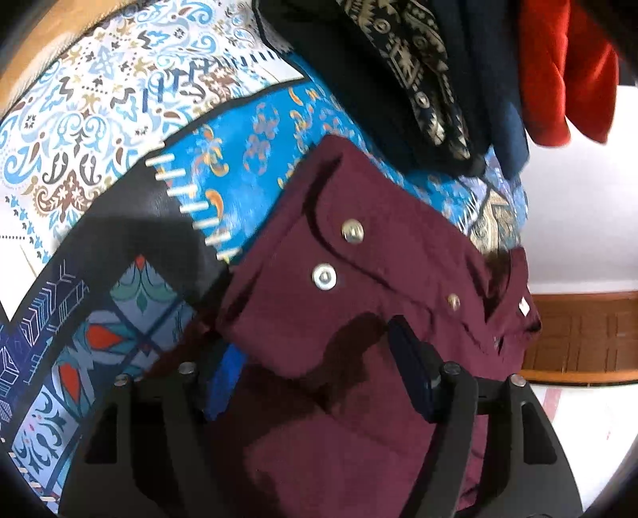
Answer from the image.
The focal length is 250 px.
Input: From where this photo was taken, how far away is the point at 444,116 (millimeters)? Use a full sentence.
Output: Relative to the camera, the point at 444,116 sits at a depth of 152 millimeters.
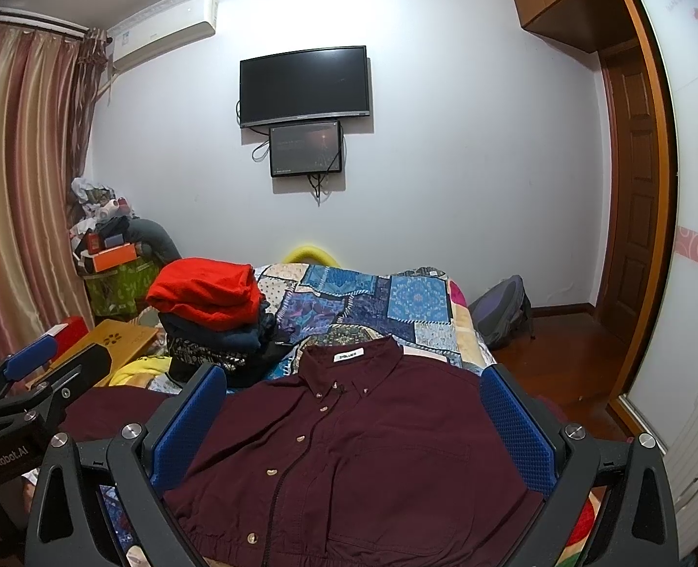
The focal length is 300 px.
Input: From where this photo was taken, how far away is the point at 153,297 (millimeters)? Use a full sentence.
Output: Relative to the camera, the point at 153,297 sits at a depth of 522 millimeters.
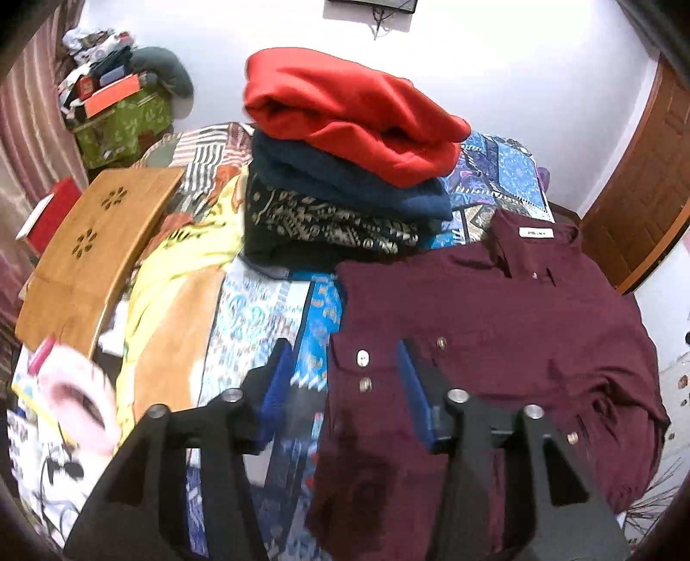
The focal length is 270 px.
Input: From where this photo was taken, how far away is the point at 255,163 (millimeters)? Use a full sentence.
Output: Relative to the camera, the point at 255,163 sits at a depth of 236 millimeters.
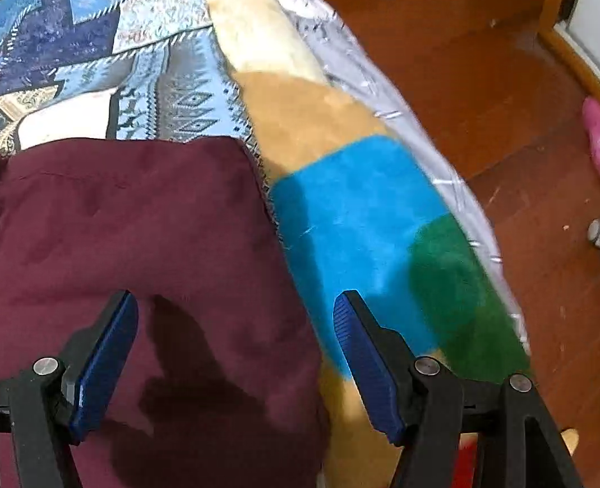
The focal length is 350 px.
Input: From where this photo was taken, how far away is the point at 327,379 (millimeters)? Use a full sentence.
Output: Relative to the camera, the point at 327,379 sits at a depth of 130 millimeters.
